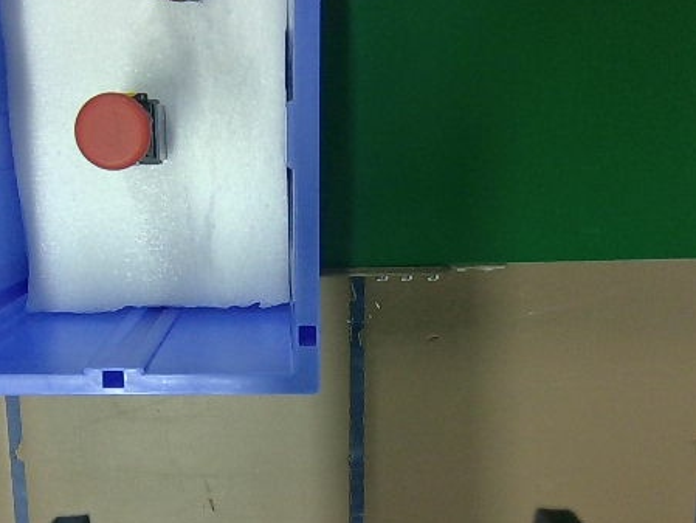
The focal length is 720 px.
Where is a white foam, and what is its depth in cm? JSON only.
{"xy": [186, 230], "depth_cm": 44.4}
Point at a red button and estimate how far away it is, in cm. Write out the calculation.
Position in the image: (113, 129)
Endpoints: (75, 131), (151, 131)
Apparent size = 151 - 75 = 76 px
Physical size ~ 3.8 cm
Distance from the camera = focal length * physical size / apparent size = 720 * 3.8 / 76 = 36.0 cm
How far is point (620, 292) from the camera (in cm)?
47.2
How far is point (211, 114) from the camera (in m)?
0.430
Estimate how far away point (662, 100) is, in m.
0.386
